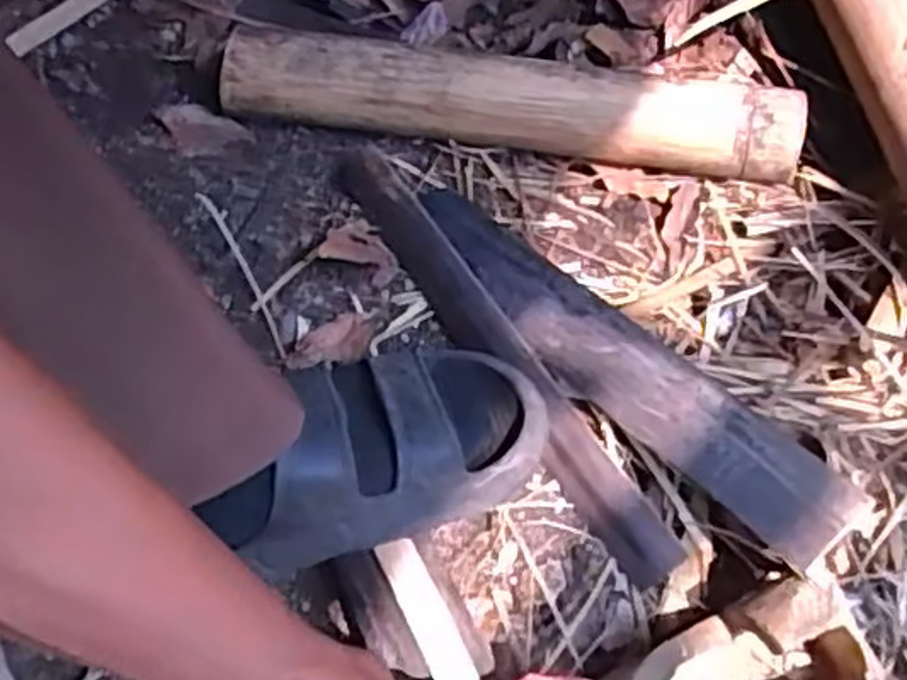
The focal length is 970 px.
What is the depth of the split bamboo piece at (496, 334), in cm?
64.5
